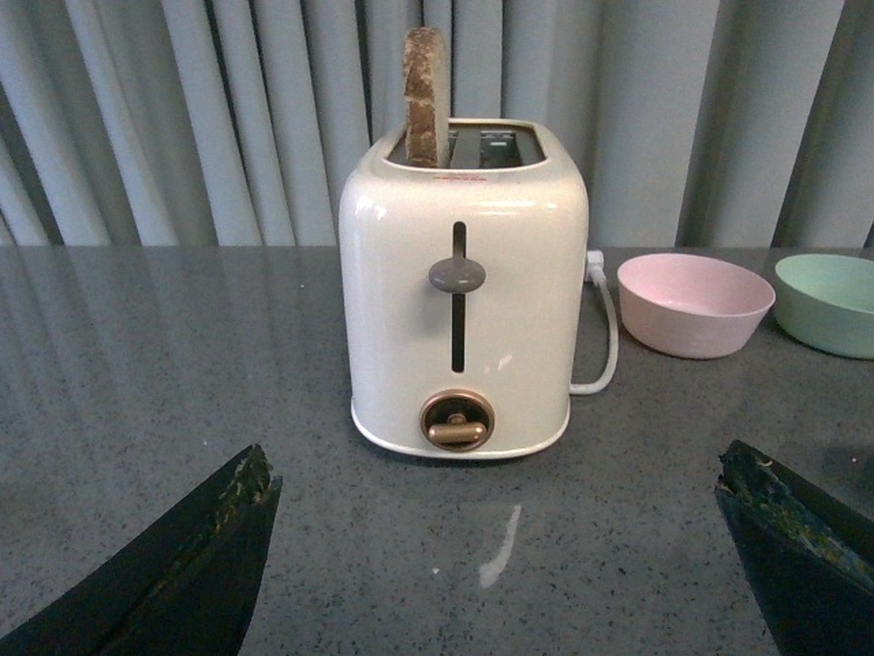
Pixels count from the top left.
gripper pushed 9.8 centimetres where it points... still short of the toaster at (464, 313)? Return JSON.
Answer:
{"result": true}
